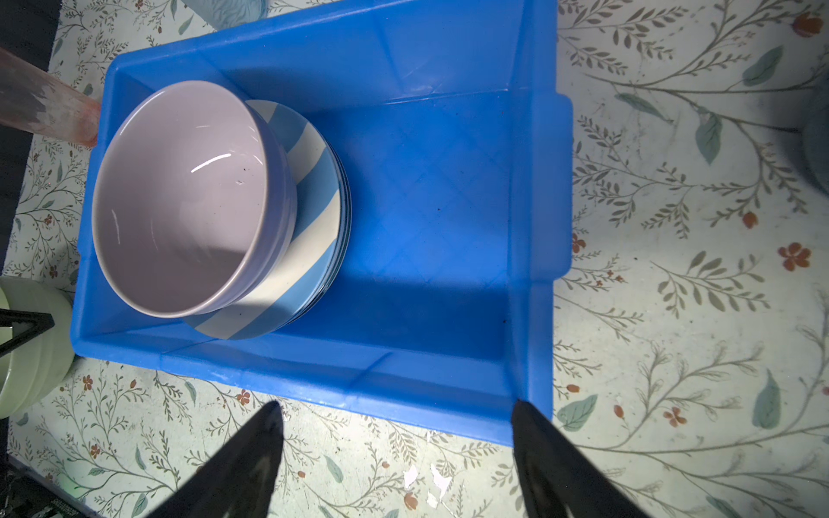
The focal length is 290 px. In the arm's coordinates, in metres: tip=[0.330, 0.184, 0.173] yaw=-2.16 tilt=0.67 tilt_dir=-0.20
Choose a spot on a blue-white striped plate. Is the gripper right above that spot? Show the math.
Blue-white striped plate: at (295, 285)
Where the gripper would land: (450, 345)
Gap right in the picture ≈ -0.122 m
Gap up in the picture ≈ 0.046 m
Picture right, in the arm's axes = (cos(yaw), sin(yaw)) = (cos(-2.16), sin(-2.16)) = (-0.556, -0.831)
Picture up, in the arm's axes = (-sin(yaw), cos(yaw)) = (0.831, -0.556)
Move = gap right × picture right + gap up × picture up = -0.122 × (-0.556, -0.831) + 0.046 × (0.831, -0.556) = (0.106, 0.076) m
Target = tip + move = (0.330, 0.184) + (0.106, 0.076) = (0.436, 0.260) m
Length of the move = √(0.106² + 0.076²) = 0.130 m
Lined up (within 0.02 m)? 0.130 ≥ 0.02, so no
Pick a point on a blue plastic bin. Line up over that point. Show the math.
Blue plastic bin: at (421, 83)
Where the gripper would land: (450, 345)
Gap right in the picture ≈ -0.016 m
Gap up in the picture ≈ 0.206 m
Picture right, in the arm's axes = (cos(yaw), sin(yaw)) = (cos(-2.16), sin(-2.16)) = (-0.556, -0.831)
Picture up, in the arm's axes = (-sin(yaw), cos(yaw)) = (0.831, -0.556)
Move = gap right × picture right + gap up × picture up = -0.016 × (-0.556, -0.831) + 0.206 × (0.831, -0.556) = (0.180, -0.101) m
Target = tip + move = (0.330, 0.184) + (0.180, -0.101) = (0.510, 0.083) m
Length of the move = √(0.180² + (-0.101)²) = 0.206 m
Already lined up (within 0.02 m)? 0.206 ≥ 0.02, so no
